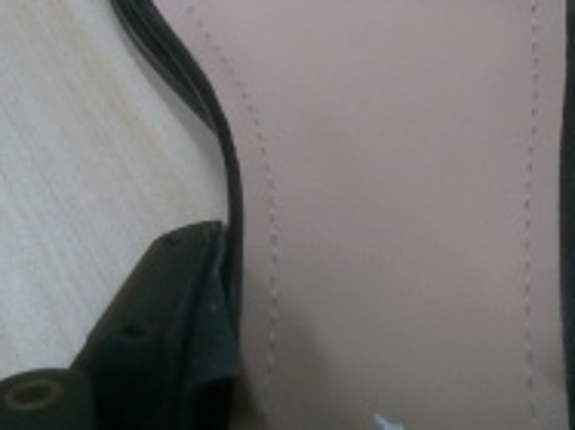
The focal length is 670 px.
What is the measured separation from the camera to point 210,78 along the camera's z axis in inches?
3.65

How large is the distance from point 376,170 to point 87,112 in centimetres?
6.9

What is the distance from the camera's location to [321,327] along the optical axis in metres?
0.08

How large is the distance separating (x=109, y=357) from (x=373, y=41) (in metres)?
0.05

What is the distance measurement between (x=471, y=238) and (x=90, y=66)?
0.278 ft

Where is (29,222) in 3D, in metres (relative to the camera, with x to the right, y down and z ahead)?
(-0.050, 0.002, 0.132)

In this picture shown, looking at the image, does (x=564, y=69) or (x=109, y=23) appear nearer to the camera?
(x=564, y=69)

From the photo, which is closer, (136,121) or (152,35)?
(152,35)

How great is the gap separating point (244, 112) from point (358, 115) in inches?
0.61

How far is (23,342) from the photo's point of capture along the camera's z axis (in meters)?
0.13

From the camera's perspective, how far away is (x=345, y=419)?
79 millimetres

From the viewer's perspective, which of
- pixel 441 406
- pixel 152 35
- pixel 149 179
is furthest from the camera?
pixel 149 179

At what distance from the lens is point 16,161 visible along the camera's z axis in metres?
0.13

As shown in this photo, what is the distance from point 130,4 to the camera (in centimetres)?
10.2

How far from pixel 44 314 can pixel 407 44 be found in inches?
3.37

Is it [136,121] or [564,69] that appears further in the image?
[136,121]

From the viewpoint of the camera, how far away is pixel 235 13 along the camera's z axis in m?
0.09

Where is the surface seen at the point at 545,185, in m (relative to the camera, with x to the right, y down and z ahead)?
(0.033, -0.004, 0.085)

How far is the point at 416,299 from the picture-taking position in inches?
3.22

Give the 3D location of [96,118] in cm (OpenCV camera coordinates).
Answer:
(-3.7, -1.9, 13.1)

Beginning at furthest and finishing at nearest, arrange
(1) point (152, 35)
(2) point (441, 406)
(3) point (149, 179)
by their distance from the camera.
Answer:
(3) point (149, 179), (1) point (152, 35), (2) point (441, 406)

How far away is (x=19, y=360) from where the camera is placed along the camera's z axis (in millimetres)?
130
